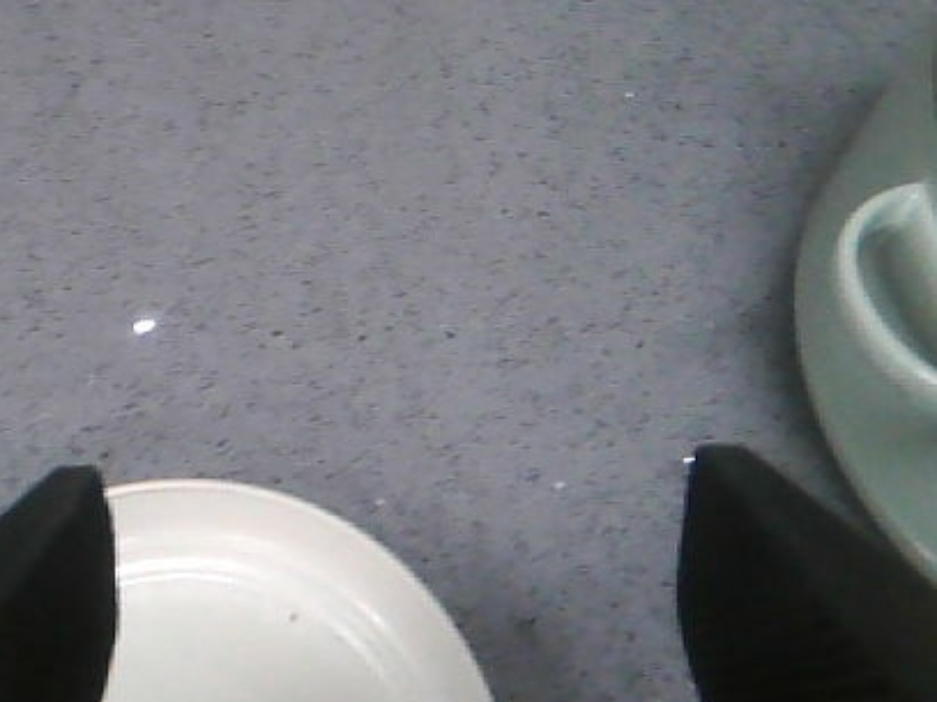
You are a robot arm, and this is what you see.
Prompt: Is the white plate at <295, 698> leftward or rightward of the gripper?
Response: Aligning the TCP with the white plate at <295, 698> requires a shift to the left.

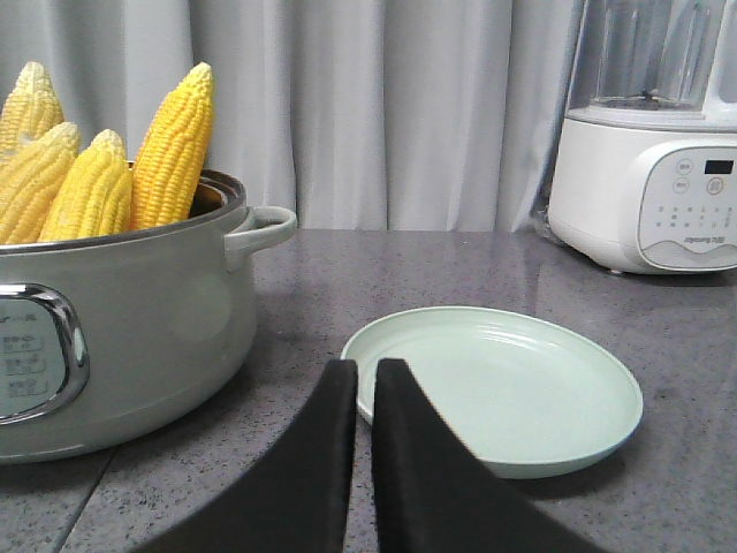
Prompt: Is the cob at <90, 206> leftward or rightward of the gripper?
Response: Aligning the TCP with the cob at <90, 206> requires a shift to the left.

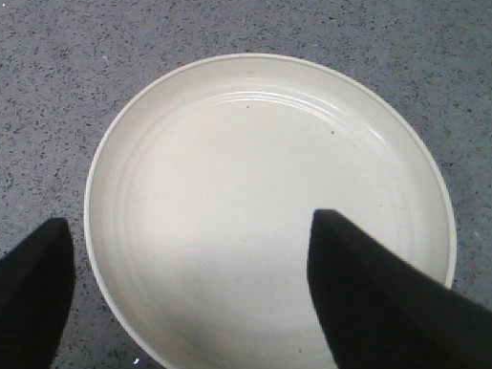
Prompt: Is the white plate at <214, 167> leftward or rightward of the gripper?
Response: Aligning the TCP with the white plate at <214, 167> requires a shift to the right.

